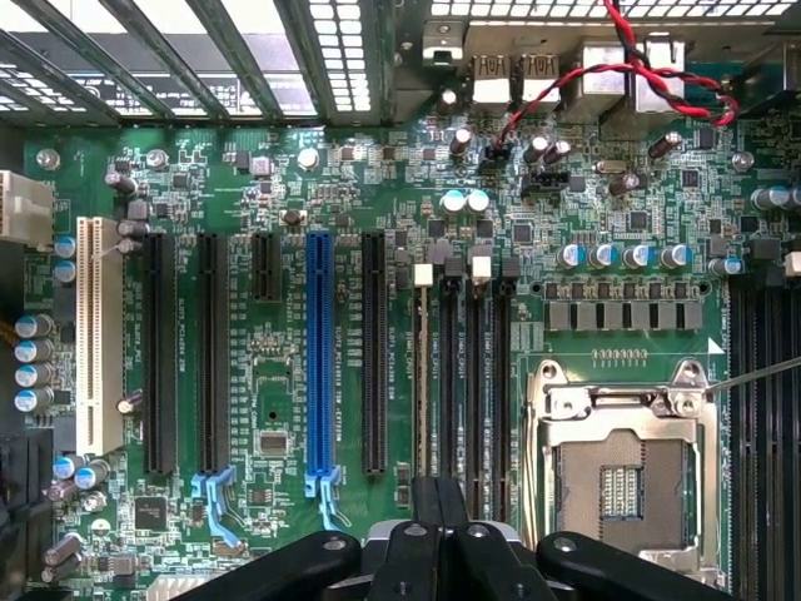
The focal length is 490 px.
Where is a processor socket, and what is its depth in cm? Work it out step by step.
Position in the image: (622, 471)
Opposite edges: (542, 473), (718, 471)
Size in pixels = sqrt((718 - 542)^2 + (473 - 471)^2) = 176 px
Actual size ≈ 7.0 cm
Depth = focal length * actual size / size in pixels = 490 * 7.0 / 176 = 19.5 cm
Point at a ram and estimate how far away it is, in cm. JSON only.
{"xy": [423, 374], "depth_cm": 18.7}
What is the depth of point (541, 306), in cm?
19.2
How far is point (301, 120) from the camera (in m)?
0.188
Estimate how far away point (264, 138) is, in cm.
19.1
